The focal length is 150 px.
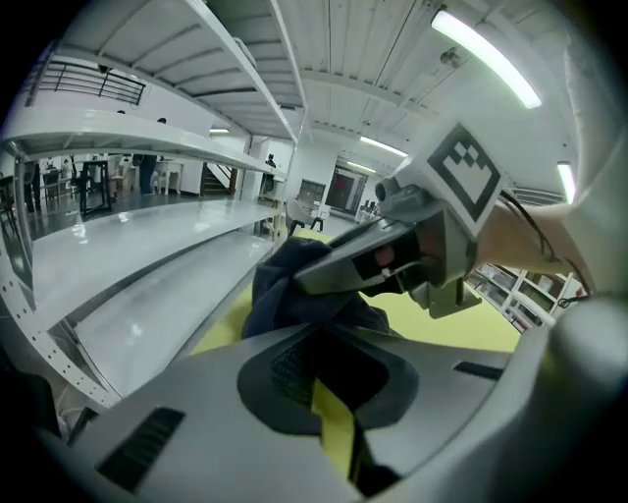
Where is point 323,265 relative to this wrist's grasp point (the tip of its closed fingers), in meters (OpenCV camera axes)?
(-0.001, -0.042, 0.000)

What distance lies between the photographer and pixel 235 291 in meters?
1.048

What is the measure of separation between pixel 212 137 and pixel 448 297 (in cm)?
704.8

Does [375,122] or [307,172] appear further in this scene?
[307,172]

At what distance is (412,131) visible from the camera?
2.279 metres

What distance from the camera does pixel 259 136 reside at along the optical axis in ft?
4.711

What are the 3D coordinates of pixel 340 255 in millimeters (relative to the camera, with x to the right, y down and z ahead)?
(19, 4, 108)

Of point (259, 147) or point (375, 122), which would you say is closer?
point (259, 147)

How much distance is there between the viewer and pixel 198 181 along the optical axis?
2.722 meters

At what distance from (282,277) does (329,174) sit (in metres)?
5.477

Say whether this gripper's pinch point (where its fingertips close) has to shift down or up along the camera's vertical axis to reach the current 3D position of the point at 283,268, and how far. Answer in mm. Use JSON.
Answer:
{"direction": "up", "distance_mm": 37}

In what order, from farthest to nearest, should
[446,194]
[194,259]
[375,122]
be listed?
1. [375,122]
2. [194,259]
3. [446,194]

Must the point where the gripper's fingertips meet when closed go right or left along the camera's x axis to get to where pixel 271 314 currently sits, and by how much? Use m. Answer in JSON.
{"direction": "left", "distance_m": 0.043}

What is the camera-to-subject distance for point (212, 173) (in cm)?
372.4

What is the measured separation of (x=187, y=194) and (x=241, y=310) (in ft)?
13.794

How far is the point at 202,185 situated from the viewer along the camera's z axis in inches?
112.40

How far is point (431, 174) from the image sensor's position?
0.238 feet

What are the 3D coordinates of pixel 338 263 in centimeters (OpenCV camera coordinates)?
(1.7, 0.9, 10.5)

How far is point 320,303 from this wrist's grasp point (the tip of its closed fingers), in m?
0.019

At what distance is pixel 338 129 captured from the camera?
330.1 centimetres

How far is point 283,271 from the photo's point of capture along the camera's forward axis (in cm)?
13.3

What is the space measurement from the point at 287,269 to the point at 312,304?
39mm

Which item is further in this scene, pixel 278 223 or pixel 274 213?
pixel 278 223

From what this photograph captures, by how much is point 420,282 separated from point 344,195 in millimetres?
6040

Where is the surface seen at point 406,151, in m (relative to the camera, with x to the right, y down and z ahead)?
(2.598, -2.793, 3.316)

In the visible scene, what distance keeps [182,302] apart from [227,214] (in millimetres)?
654

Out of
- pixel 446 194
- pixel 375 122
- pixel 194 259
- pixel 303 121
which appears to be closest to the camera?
pixel 446 194
